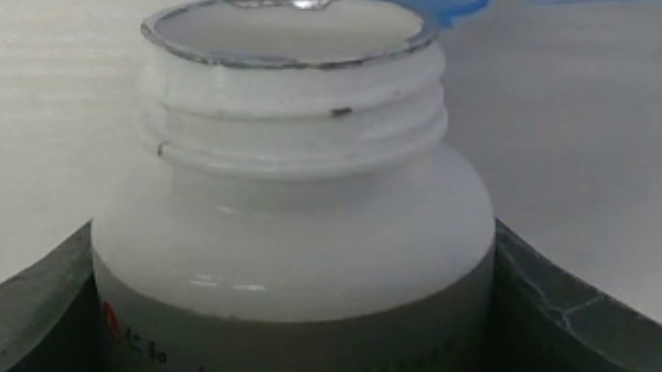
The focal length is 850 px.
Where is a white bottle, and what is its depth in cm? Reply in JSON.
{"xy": [293, 243], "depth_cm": 8.7}
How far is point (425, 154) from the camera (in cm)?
9.4
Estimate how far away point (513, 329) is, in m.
0.10
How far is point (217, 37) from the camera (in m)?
0.10
